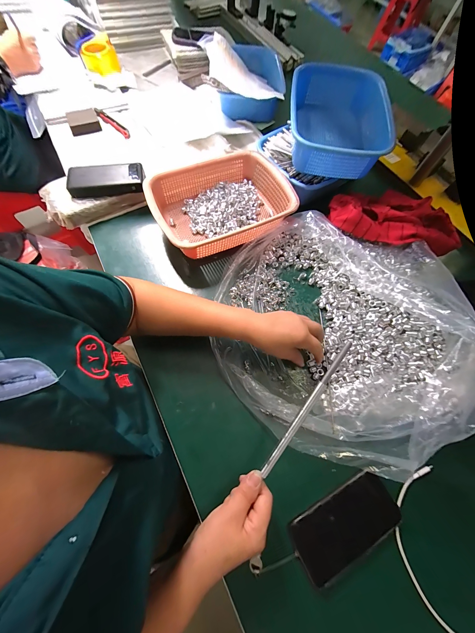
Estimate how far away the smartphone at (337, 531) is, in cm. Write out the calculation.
Edges: (299, 560), (391, 496)
Actual size across the line of sight ~ 16.0 cm
Apparent size = sqrt((391 - 299)**2 + (560 - 496)**2) = 112 px
Focal length ~ 220 px
Depth = focal length * actual size / apparent size = 220 * 16.0 / 112 = 31.4 cm
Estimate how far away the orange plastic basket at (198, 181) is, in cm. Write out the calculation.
Edges: (157, 224), (288, 180)
Actual size across the line of sight ~ 30.8 cm
Apparent size = sqrt((288 - 157)**2 + (224 - 180)**2) = 138 px
Depth = focal length * actual size / apparent size = 220 * 30.8 / 138 = 49.1 cm
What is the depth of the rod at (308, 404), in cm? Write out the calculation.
Edges: (350, 342), (261, 477)
Actual size across the line of sight ~ 20.9 cm
Apparent size = sqrt((350 - 261)**2 + (477 - 342)**2) = 162 px
Depth = focal length * actual size / apparent size = 220 * 20.9 / 162 = 28.4 cm
